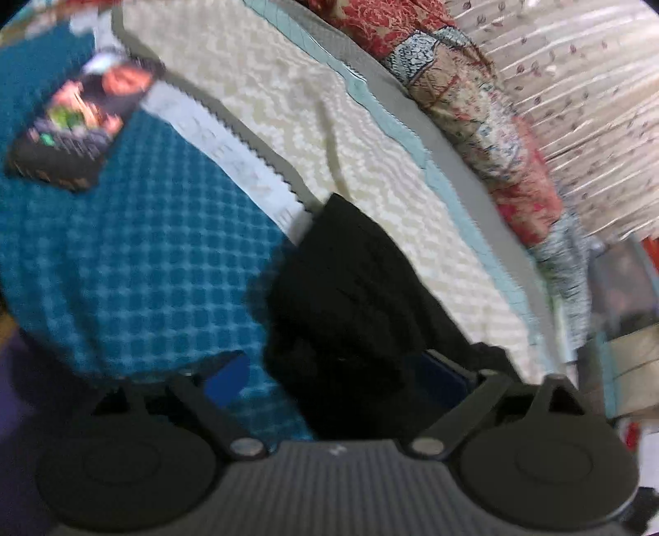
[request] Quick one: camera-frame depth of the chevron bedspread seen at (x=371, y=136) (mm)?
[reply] 375
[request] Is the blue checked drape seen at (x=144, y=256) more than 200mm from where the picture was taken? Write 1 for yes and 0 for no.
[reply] 0
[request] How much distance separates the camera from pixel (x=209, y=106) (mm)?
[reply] 203
